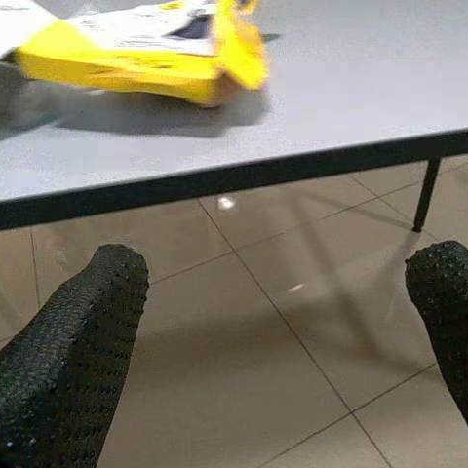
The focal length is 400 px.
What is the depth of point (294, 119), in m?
0.23
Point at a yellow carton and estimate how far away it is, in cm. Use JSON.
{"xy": [192, 51], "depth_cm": 23.4}
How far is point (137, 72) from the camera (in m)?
0.20
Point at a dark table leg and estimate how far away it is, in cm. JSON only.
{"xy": [417, 221], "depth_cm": 112.1}
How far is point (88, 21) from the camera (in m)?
0.25
